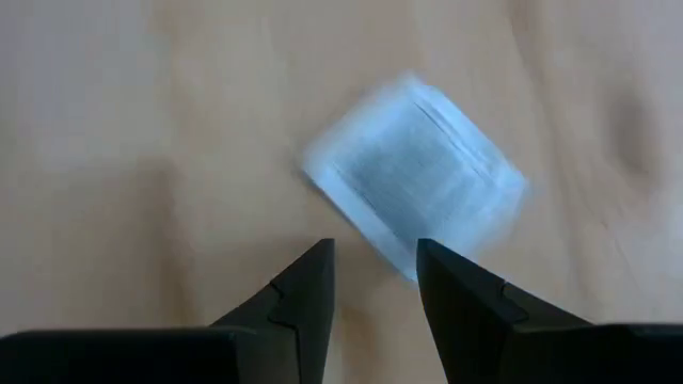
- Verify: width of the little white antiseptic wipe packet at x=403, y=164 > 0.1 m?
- No
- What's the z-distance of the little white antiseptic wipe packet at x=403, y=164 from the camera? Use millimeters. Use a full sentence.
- The camera sees the little white antiseptic wipe packet at x=403, y=164 at a depth of 112 mm.
